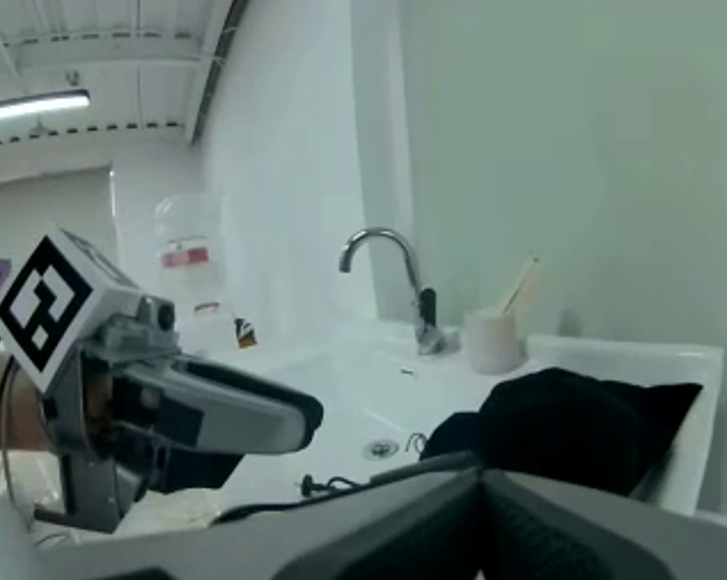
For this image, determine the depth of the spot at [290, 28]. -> around 130.2 cm
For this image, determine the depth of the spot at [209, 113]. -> around 341.3 cm
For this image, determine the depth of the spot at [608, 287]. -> around 51.0 cm
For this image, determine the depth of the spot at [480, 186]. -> around 73.9 cm
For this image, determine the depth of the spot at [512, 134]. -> around 64.3 cm
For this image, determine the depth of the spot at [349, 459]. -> around 61.4 cm
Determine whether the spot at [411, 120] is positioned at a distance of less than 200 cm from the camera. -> yes
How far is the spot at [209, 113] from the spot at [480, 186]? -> around 360.6 cm
